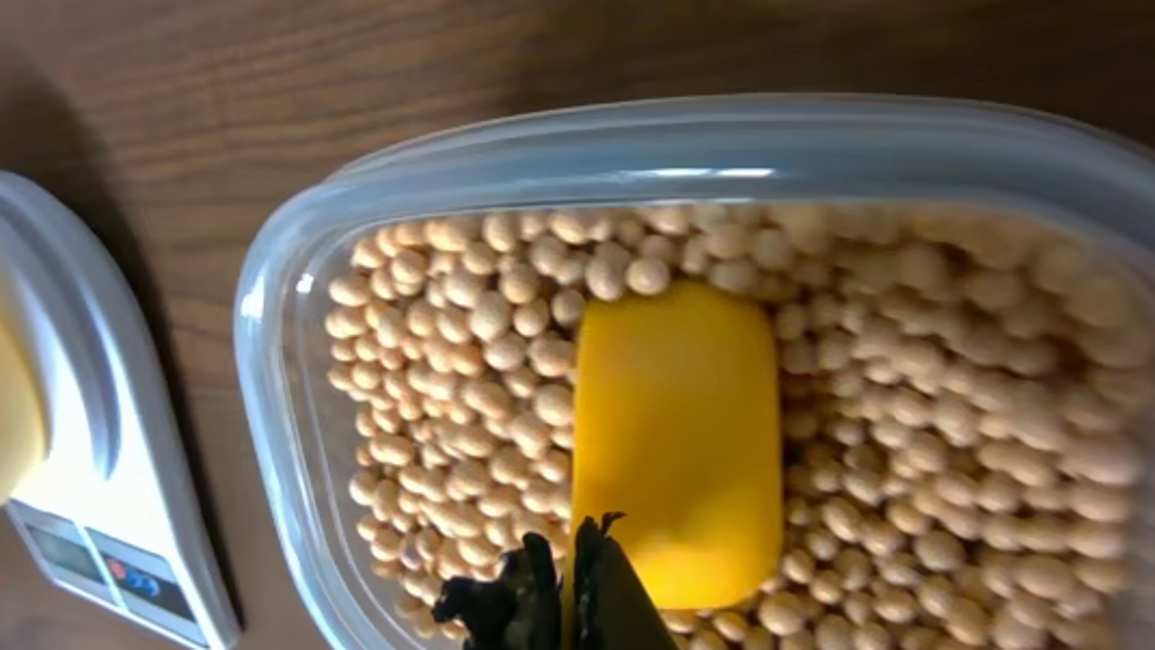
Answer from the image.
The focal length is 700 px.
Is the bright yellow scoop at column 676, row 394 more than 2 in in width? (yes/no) No
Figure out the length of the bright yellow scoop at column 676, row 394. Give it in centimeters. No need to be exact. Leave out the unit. 5
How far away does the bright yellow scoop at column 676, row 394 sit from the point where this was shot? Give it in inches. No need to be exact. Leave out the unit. 4
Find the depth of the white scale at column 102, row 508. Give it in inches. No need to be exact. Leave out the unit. 12
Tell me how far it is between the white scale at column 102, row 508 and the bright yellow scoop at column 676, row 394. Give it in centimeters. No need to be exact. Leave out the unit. 30
